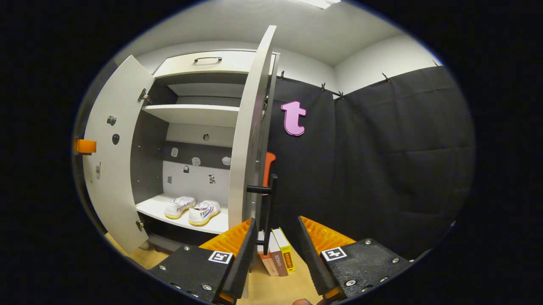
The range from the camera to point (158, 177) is 0.500 m.
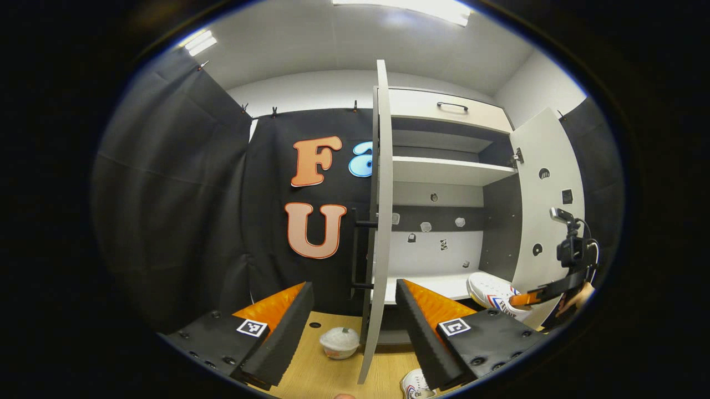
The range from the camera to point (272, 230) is 1.014 m.
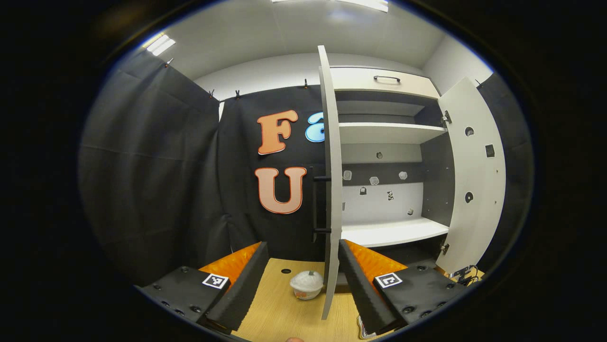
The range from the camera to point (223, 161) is 1.093 m.
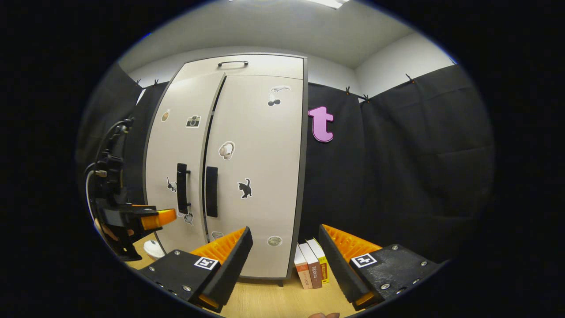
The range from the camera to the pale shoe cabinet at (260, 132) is 0.344 m.
